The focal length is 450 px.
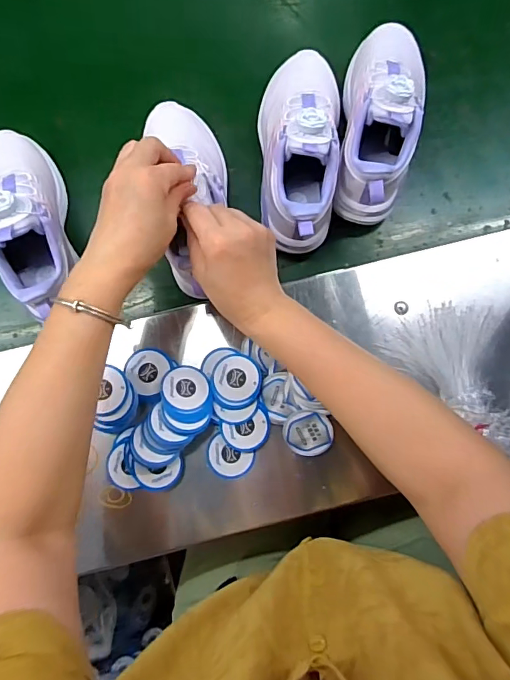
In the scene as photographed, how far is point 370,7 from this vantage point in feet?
1.834

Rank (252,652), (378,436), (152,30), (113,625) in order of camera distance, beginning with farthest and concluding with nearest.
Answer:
(113,625)
(152,30)
(378,436)
(252,652)

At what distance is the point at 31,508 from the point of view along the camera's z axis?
299 millimetres

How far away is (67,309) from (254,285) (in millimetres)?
147

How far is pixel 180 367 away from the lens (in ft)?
1.492

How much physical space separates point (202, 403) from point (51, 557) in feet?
0.604

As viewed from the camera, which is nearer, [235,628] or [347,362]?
[235,628]

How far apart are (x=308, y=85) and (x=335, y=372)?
1.041 feet

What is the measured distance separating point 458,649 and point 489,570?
0.048 metres

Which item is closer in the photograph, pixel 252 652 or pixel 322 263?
pixel 252 652

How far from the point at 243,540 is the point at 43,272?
386 mm

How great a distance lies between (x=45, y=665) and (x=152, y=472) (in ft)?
0.676

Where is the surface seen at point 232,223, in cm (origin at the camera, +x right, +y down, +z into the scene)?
(-1.9, -9.7, 37.8)

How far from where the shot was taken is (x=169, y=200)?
37.4 cm

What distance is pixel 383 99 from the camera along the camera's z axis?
1.417 feet

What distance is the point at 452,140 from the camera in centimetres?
53.6

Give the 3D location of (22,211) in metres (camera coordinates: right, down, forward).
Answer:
(-0.213, -0.118, 0.418)

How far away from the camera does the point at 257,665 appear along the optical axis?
0.279m

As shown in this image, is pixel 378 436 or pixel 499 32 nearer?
pixel 378 436

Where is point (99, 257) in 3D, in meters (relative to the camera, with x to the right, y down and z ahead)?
(-0.119, -0.063, 0.347)

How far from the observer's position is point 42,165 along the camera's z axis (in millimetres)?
495

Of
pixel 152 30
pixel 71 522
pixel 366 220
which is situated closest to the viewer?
pixel 71 522

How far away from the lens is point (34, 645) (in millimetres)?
245
